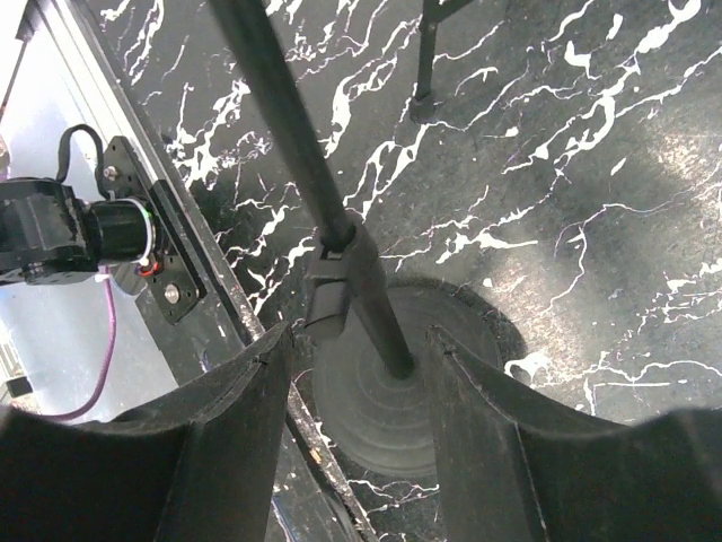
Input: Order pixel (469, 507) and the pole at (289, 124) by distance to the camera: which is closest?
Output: pixel (469, 507)
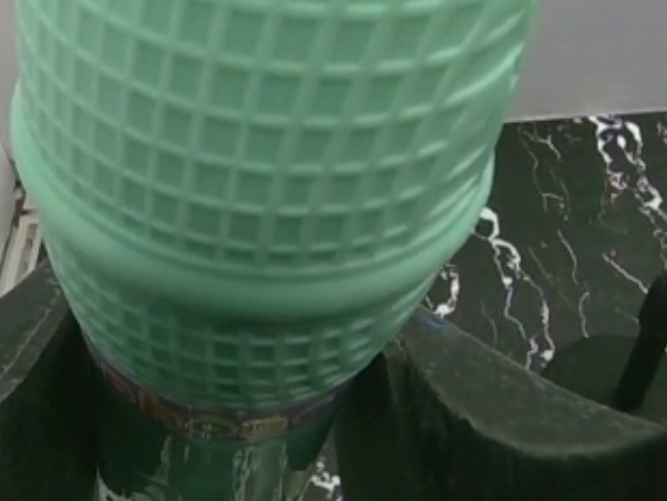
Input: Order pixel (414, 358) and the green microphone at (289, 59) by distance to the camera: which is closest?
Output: the green microphone at (289, 59)
